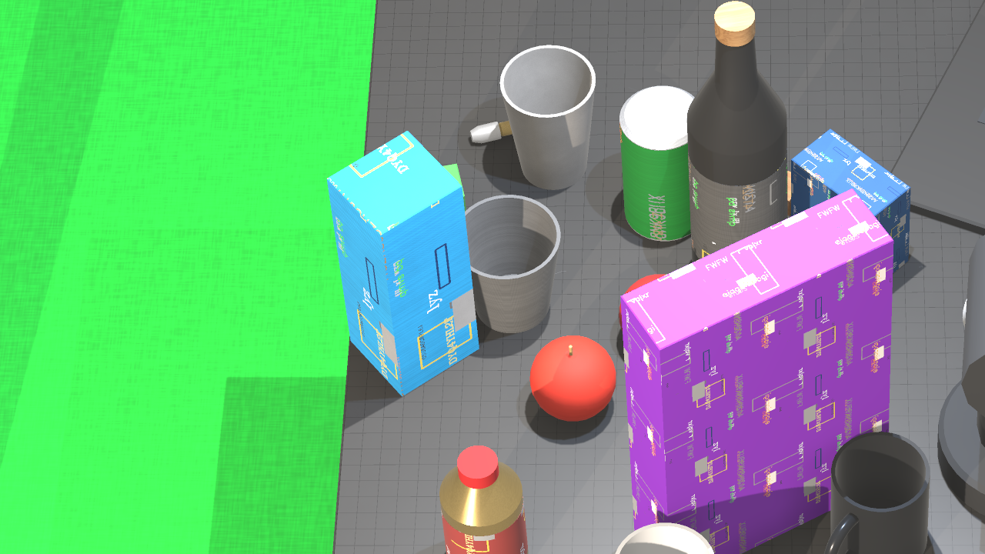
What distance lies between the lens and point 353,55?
4.42 m

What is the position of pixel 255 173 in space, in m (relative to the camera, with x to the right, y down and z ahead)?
(-0.254, -0.111, 4.324)

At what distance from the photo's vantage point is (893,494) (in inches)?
120.23

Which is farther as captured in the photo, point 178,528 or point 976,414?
point 178,528

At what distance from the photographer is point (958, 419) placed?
3.06m

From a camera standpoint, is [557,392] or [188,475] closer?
[557,392]

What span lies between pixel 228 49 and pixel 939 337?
146.0cm

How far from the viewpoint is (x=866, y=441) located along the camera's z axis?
3003 mm

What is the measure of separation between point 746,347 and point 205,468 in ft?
4.38

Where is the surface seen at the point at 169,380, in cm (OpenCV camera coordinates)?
(-33.3, 10.7, 415.8)

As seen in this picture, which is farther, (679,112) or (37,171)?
(37,171)

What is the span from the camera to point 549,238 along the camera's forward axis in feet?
10.37

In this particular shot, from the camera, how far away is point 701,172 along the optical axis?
10.101ft

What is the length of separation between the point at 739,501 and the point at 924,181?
388 millimetres

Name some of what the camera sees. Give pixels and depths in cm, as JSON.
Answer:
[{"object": "can", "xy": [656, 162], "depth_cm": 315.3}, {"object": "box", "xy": [758, 374], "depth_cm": 287.9}]

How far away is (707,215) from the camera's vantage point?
10.215ft

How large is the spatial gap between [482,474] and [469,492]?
0.02 metres

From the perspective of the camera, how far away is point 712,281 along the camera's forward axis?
282.9cm
